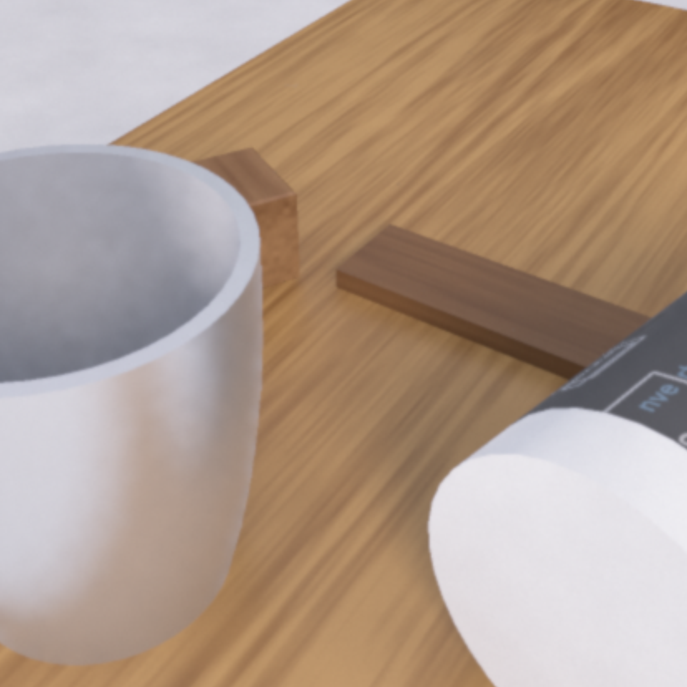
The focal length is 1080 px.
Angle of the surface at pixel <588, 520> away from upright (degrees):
0
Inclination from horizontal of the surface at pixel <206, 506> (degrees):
83
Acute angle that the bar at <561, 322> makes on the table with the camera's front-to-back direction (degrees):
55
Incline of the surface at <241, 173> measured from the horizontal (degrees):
0
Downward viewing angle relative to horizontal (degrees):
39
